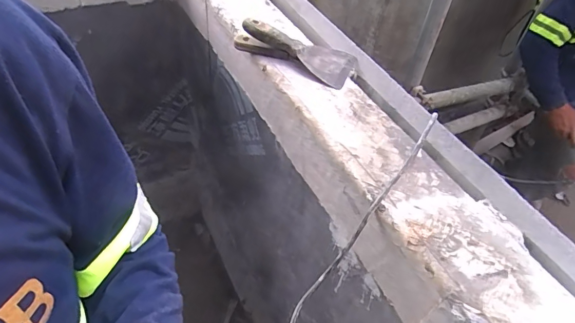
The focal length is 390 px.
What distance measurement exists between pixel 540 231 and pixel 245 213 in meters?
0.73

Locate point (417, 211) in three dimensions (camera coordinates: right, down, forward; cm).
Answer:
(16.2, 6.2, 49.1)

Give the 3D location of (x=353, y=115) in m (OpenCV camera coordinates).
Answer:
(0.103, -0.071, 0.611)

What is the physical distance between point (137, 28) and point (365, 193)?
919mm

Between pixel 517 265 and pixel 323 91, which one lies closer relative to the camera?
pixel 517 265

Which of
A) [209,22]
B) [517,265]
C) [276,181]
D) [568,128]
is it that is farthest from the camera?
[568,128]

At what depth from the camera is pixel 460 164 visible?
557 millimetres

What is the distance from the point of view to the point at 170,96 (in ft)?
4.32

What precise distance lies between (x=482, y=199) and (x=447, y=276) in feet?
0.47

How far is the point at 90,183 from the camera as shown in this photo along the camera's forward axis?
0.898 ft

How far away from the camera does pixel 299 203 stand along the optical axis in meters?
0.71

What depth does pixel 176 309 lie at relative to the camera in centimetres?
35.3

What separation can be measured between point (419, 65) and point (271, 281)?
84.2 centimetres

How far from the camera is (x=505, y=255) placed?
0.46m

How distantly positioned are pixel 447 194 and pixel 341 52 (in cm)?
33.5

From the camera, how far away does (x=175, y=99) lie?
132.5 cm

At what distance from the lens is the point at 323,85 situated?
0.65 metres

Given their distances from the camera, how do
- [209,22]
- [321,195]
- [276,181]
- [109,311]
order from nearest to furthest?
[109,311] → [321,195] → [276,181] → [209,22]

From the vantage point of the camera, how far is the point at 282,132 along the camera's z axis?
69.1 cm

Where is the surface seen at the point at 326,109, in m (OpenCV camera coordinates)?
(0.061, -0.081, 0.615)

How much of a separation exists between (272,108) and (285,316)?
1.938 feet

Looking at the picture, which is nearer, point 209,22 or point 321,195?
point 321,195

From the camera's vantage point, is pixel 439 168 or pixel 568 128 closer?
pixel 439 168
